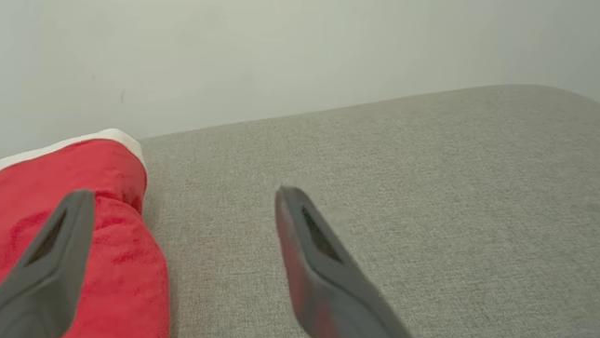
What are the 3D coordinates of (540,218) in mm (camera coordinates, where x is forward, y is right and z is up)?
(304, 141, -30)

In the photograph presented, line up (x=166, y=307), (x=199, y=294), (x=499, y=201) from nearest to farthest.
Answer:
(x=166, y=307) → (x=199, y=294) → (x=499, y=201)

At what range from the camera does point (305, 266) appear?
8.8cm

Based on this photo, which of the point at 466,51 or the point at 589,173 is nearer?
the point at 589,173

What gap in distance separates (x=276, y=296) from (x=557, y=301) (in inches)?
5.41

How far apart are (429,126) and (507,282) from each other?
197mm

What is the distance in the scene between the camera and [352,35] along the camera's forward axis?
2.103 ft

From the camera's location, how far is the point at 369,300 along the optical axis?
0.262 ft

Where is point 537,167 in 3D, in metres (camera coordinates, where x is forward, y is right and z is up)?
(0.358, 0.163, 0.001)

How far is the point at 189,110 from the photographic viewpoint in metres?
0.65

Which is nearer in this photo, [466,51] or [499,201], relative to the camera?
[499,201]

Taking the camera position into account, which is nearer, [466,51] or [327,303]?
[327,303]

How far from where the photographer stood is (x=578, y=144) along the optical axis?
0.39m

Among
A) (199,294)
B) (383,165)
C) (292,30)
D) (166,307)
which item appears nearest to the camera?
(166,307)

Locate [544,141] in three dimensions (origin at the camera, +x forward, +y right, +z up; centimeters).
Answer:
(39.3, 18.4, 2.0)

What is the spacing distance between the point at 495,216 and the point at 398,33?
401mm

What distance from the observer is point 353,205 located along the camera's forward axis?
0.32m

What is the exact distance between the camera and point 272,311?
0.24 metres

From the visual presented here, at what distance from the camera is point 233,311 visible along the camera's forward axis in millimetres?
242

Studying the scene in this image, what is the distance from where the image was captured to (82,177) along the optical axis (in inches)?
10.13

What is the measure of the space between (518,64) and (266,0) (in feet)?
1.16

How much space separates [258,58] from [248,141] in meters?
0.24

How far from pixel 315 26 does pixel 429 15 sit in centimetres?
14.6
